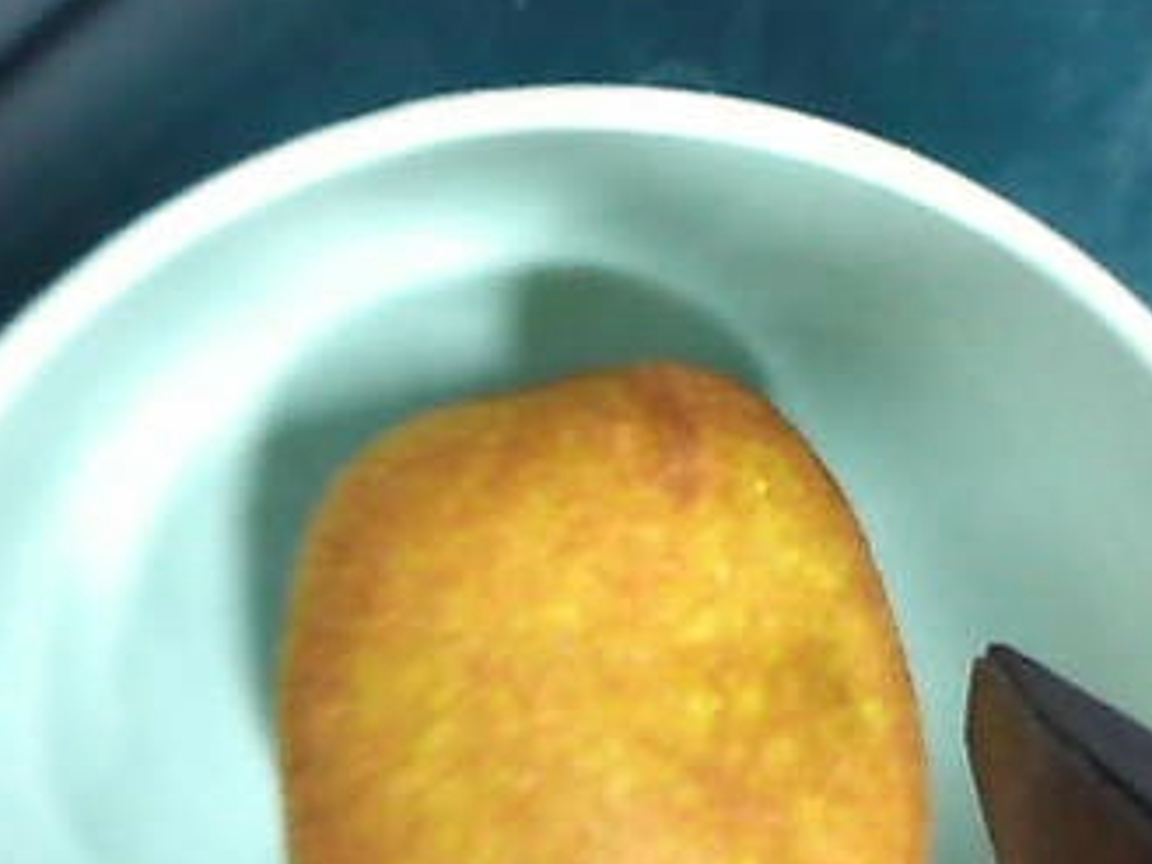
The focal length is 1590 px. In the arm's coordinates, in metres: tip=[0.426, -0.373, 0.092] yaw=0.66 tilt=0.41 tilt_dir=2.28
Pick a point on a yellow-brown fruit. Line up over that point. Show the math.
Yellow-brown fruit: pixel (604, 753)
Going straight down, the gripper lands at: (475, 683)
Error right in the picture ≈ 0.011 m
Error up in the picture ≈ -0.005 m
Picture right, in the arm's axes = (cos(yaw), sin(yaw)) = (cos(0.66), sin(0.66)) = (0.790, 0.613)
Picture up, in the arm's axes = (-sin(yaw), cos(yaw)) = (-0.613, 0.790)
Move = error right × picture right + error up × picture up = 0.011 × (0.790, 0.613) + (-0.005) × (-0.613, 0.790) = (0.012, 0.003) m
Goal = tip + move = (0.426, -0.373) + (0.012, 0.003) = (0.438, -0.370) m
Distance to move = √(0.012² + 0.003²) = 0.012 m
Already lined up (within 0.02 m)? 0.012 < 0.02, so yes
